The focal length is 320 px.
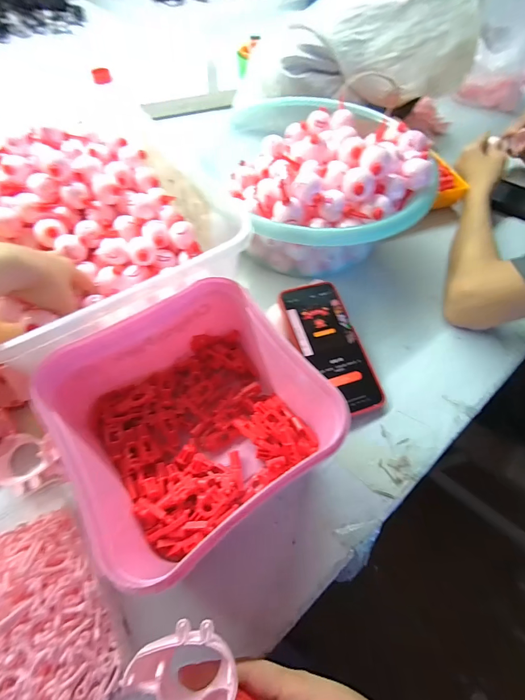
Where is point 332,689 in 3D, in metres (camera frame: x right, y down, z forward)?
(0.047, 0.227, 0.213)

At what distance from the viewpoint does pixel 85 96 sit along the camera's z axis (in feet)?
3.04

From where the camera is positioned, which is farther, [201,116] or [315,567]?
[201,116]

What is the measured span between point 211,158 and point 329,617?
4.091 ft

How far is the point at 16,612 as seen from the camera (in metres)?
0.23

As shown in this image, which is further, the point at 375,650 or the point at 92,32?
the point at 92,32

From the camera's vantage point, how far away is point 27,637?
23.0 cm

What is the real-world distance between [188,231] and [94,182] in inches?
5.51

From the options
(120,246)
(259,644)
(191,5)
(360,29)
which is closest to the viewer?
(259,644)

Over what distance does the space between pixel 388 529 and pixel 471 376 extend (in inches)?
30.81

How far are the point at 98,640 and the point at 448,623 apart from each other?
0.99 meters

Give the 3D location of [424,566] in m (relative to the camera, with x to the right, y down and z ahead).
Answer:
(0.455, 0.609, 0.897)

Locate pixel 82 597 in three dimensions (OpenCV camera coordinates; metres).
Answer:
(-0.139, 0.192, 0.247)

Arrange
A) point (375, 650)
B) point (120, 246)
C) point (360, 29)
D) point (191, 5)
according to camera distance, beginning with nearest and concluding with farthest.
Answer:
point (120, 246)
point (360, 29)
point (375, 650)
point (191, 5)

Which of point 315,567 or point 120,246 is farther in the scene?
point 120,246

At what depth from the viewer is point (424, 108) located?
2.254 feet

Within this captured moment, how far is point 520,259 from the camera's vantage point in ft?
1.19

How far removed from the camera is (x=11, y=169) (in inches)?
16.15

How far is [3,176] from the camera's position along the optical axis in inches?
16.25

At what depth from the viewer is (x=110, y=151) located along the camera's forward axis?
1.493 feet

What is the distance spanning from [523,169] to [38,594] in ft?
3.06

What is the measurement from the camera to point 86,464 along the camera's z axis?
235mm

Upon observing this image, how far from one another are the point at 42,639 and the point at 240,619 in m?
0.15
